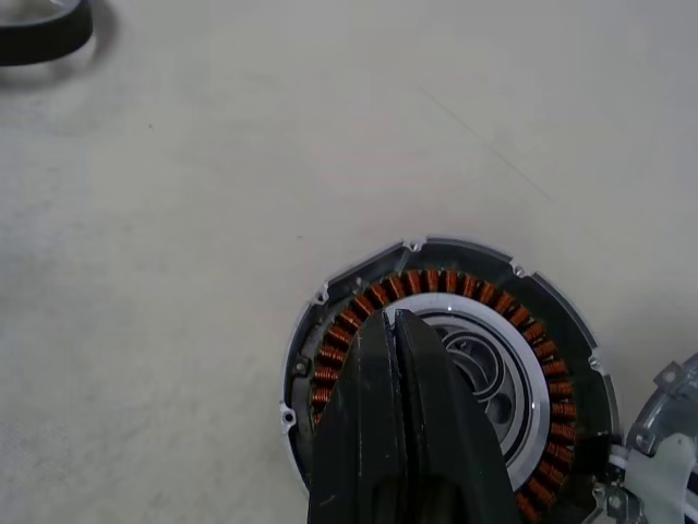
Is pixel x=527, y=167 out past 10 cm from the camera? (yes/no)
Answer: yes
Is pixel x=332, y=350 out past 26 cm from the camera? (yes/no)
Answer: no
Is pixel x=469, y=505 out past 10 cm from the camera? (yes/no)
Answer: no
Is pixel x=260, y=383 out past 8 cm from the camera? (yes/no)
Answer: yes
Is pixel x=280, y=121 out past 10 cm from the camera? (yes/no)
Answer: yes
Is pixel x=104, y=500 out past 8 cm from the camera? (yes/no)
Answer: yes
